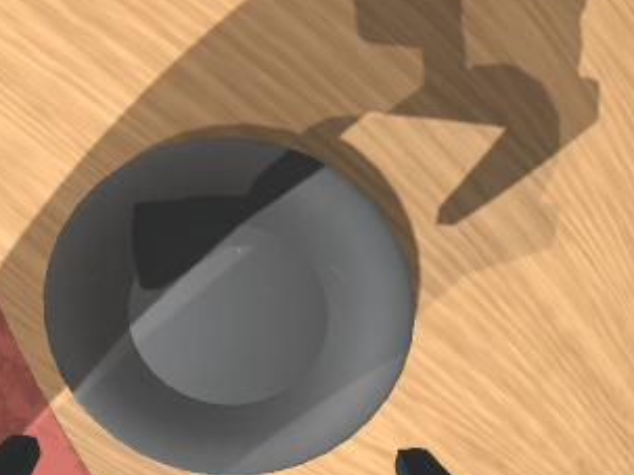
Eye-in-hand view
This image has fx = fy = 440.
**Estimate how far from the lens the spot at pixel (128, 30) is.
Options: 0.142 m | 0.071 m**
0.142 m

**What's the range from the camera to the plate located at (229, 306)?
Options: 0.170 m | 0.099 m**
0.170 m

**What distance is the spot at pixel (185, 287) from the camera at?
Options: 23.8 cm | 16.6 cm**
16.6 cm

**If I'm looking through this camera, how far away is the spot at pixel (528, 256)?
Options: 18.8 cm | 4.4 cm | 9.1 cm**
18.8 cm

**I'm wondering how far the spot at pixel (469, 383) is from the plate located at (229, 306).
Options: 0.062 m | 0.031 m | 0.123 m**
0.123 m

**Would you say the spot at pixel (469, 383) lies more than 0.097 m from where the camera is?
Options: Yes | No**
Yes

